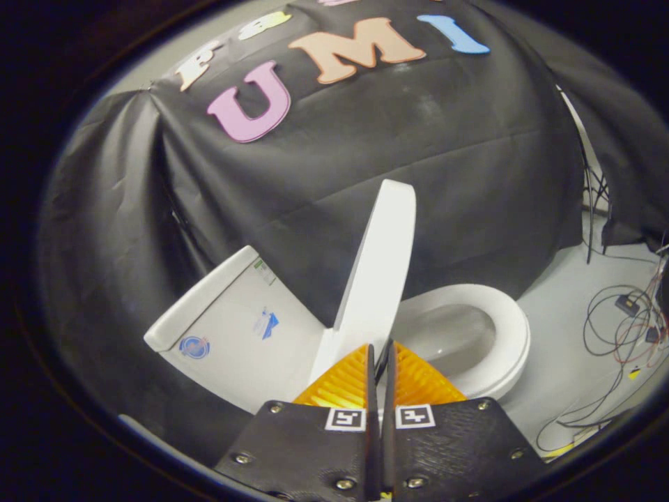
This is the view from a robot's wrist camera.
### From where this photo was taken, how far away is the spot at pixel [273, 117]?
0.652 meters

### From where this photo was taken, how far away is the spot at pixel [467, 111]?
0.492 meters

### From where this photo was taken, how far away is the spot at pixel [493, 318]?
0.324 meters

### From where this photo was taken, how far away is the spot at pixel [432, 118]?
0.541 meters

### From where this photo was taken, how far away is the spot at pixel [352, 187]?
0.702 meters

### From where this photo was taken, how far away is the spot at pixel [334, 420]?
0.060 meters

